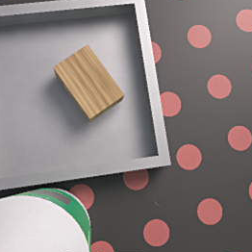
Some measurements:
- Range to the block at x=89, y=83, in mm? Roughly is fine. Tell me briefly.
- Maybe 214 mm.
- Range to the spot at pixel x=106, y=167, in mm? Roughly is fine. Tell me briefly.
- Maybe 209 mm.
- Range to the spot at pixel x=167, y=180, in mm? Roughly is fine. Tell me briefly.
- Maybe 229 mm.
- Range to the tray at x=40, y=105, in mm? Roughly is fine. Tell me briefly.
- Maybe 225 mm.
- Range to the spot at pixel x=226, y=112, in mm? Roughly is fine. Tell me briefly.
- Maybe 240 mm.
- Range to the spot at pixel x=23, y=34, in mm? Roughly is fine. Tell me briefly.
- Maybe 231 mm.
- Under 390 mm from the camera, the spot at pixel x=1, y=72?
- Yes.
